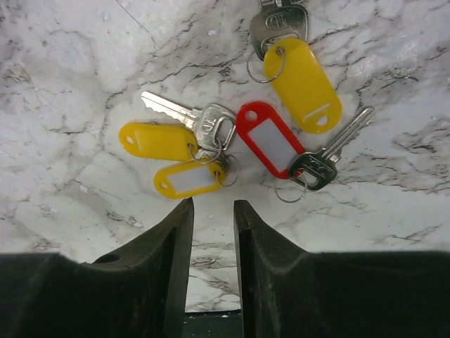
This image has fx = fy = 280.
(1) Suppose the yellow tag at pixel (190, 179) slid a tiny bit left within the picture. Would its on-screen distance from the yellow-tagged key at pixel (304, 87) grow?
Solution: yes
(2) Seen by the camera, which item is not farther left, the yellow tag at pixel (190, 179) or the red-tagged key at pixel (261, 128)?
Solution: the red-tagged key
